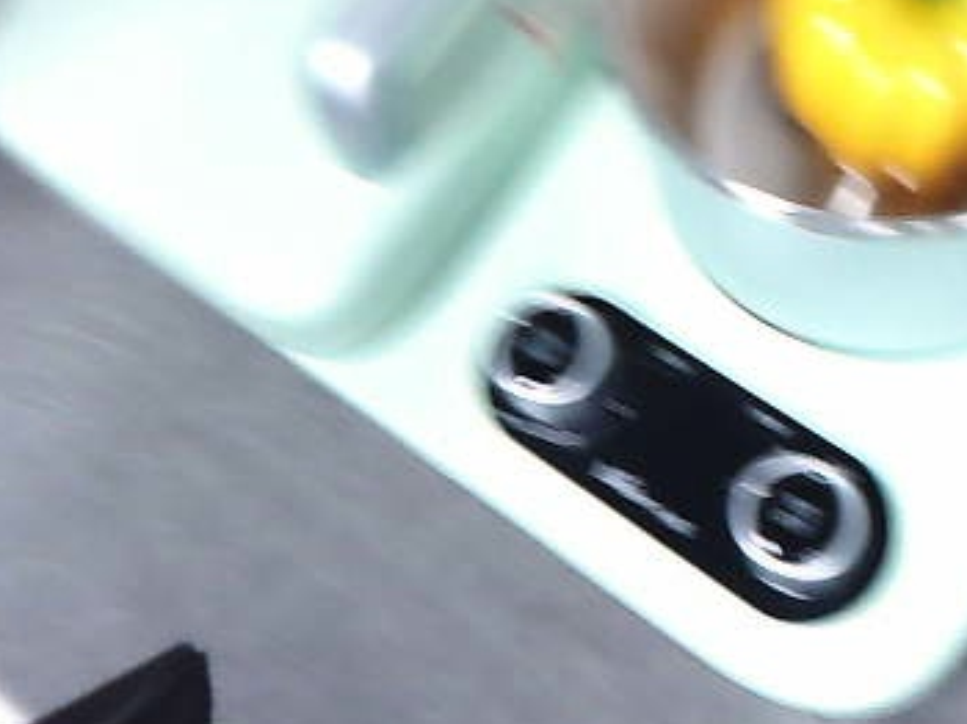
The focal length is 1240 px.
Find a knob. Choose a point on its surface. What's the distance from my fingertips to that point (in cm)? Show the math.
Where the fingertips would meet: pixel (678, 682), depth ≈ 12.3 cm
Knob: pixel (797, 509), depth ≈ 32.8 cm
Forward = object depth - fingertip depth = 32.8 - 12.3 = 20.5 cm
Right of the fingertips ≈ 3.3 cm
Down from the fingertips ≈ 0.4 cm
Total distance = √(forward² + right² + down²) = √(20.5² + 3.3² + 0.4²) = 20.8 cm
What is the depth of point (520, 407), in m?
0.36
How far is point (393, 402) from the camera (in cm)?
37.5
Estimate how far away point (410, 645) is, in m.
0.41
